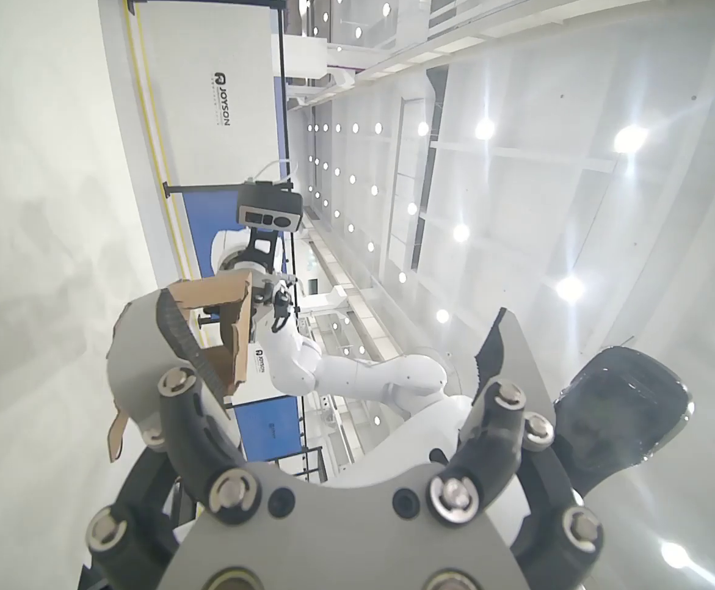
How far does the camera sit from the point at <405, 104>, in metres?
5.733 m.
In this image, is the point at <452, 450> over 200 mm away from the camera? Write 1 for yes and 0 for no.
1
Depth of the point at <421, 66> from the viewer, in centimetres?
512.2 cm.
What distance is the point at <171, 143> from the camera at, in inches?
97.1 in.
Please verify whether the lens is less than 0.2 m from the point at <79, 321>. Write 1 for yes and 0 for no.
0
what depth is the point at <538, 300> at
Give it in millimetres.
4263 mm.
